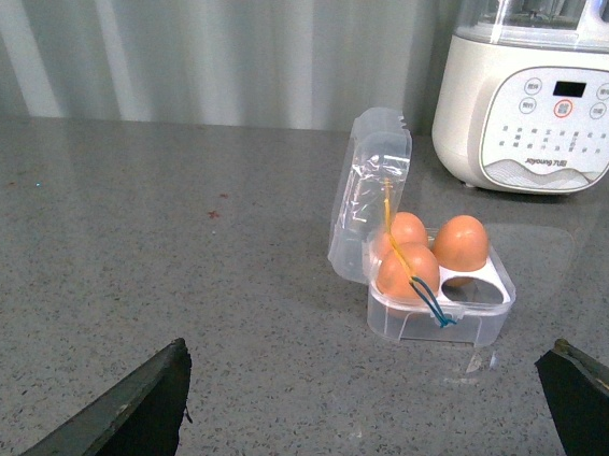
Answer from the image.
Reaching the white kitchen appliance at [543, 74] means the fingers travel 20.9 cm to the right, 2.1 cm up and 38.6 cm forward.
